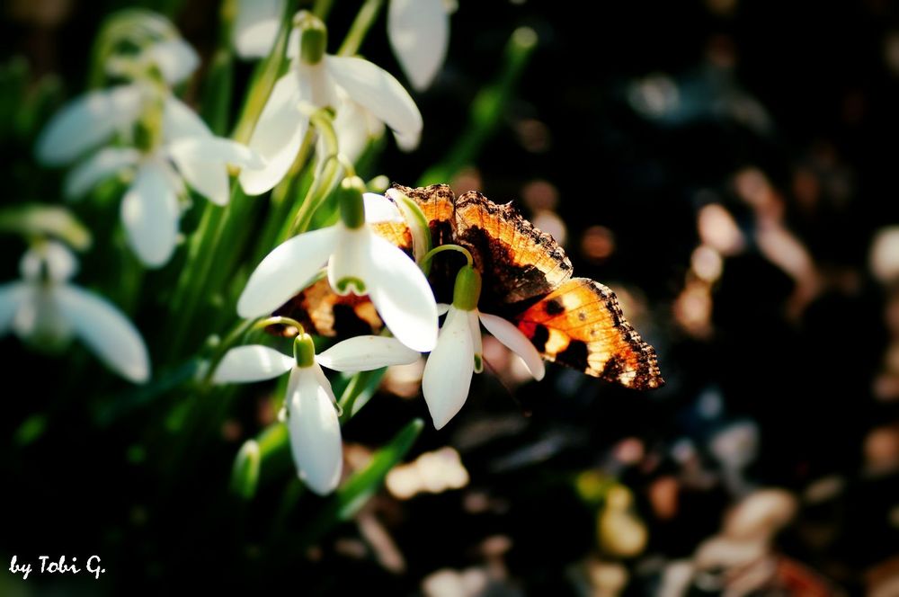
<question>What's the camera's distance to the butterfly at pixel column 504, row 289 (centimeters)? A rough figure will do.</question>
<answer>about 15 cm</answer>
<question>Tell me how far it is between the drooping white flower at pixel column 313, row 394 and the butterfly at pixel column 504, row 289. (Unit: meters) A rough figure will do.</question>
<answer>about 0.03 m</answer>
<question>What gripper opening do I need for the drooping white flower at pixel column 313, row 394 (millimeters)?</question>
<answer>about 23 mm</answer>
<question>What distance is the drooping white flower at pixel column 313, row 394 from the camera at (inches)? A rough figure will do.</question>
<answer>about 6 in</answer>
